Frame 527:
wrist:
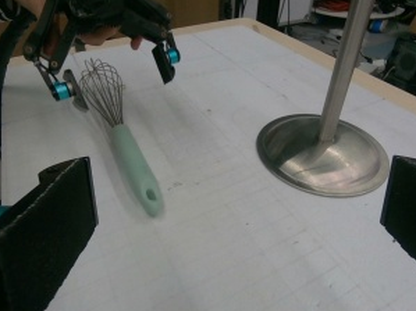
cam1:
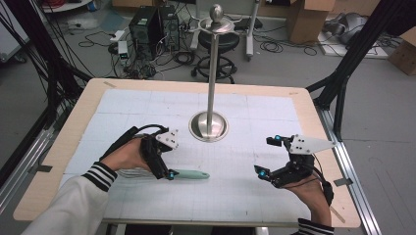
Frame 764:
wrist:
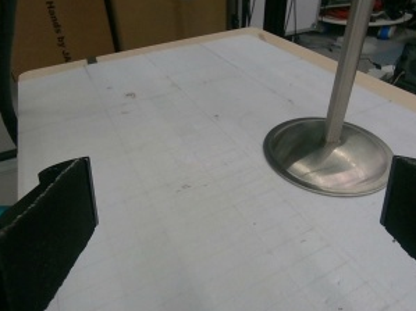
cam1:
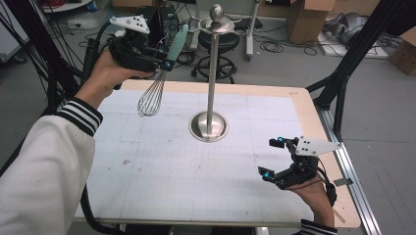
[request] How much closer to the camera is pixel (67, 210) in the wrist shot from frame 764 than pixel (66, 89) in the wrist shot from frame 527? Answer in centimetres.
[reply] 19.4
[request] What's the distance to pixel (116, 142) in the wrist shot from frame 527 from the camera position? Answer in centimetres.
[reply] 33.1
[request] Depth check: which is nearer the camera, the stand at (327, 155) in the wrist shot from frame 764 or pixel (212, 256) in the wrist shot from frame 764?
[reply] pixel (212, 256) in the wrist shot from frame 764
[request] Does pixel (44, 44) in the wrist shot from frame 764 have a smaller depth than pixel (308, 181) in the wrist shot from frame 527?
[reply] No
